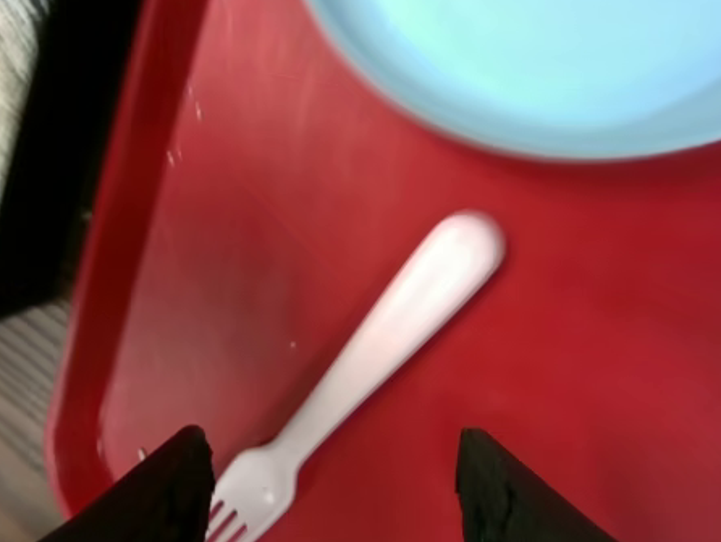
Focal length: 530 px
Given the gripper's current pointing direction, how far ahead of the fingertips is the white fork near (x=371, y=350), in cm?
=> 7.3 cm
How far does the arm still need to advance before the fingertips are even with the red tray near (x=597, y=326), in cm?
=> 6.6 cm
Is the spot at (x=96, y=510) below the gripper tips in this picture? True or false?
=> true
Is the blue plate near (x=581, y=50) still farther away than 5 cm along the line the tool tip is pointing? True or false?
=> true
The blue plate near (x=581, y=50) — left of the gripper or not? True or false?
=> false
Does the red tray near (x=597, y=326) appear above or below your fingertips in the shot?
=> above
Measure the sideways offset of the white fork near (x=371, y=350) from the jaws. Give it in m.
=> right: 0.012 m
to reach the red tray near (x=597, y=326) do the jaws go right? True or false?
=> true
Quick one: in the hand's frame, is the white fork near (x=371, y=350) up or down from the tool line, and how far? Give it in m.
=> down: 0.028 m
